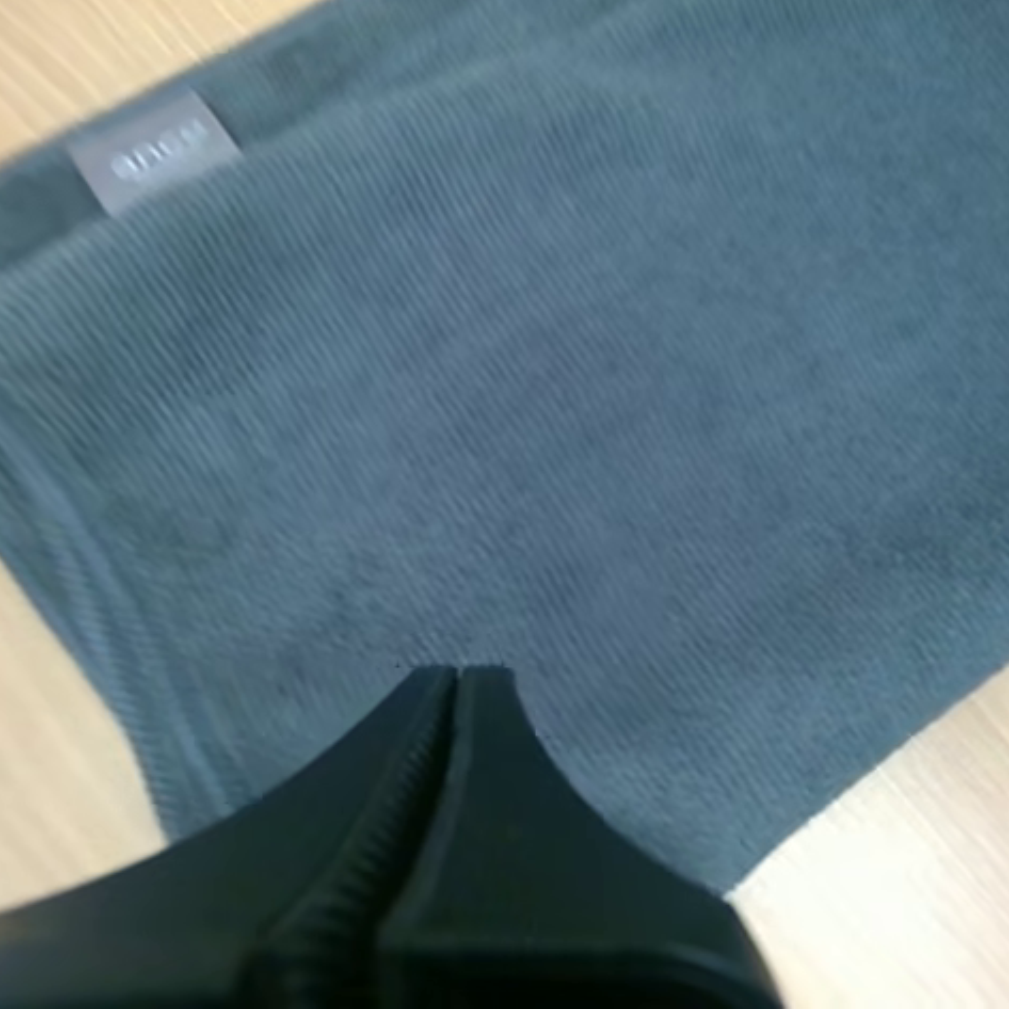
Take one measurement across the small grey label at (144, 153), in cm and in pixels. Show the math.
True span ≈ 3.3 cm
Edge pixels: (85, 183), (215, 118)
Apparent span = √((215 - 85)² + (183 - 118)²) = 145 px
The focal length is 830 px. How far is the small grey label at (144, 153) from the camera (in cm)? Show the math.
Depth = focal length × true span / apparent span = 830 × 3.3 / 145 = 18.9 cm
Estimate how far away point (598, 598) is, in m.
0.171
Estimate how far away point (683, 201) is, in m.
0.187
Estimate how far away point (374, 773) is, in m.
0.084
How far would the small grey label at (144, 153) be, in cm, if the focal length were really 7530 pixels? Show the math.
Depth = focal length × true span / apparent span = 7530 × 3.3 / 145 = 171.4 cm
